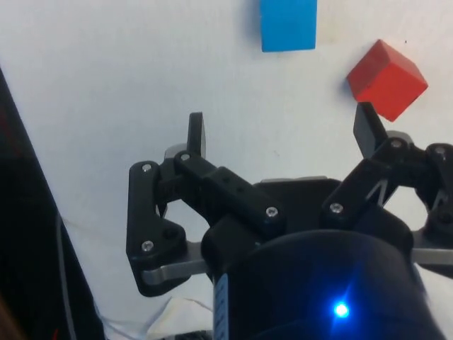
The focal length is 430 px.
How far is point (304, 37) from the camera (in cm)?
38.3
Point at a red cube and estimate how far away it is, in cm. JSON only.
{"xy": [384, 79], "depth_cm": 40.6}
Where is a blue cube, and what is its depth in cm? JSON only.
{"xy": [288, 20], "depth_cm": 37.5}
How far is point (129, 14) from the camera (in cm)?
43.2
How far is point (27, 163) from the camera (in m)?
1.563
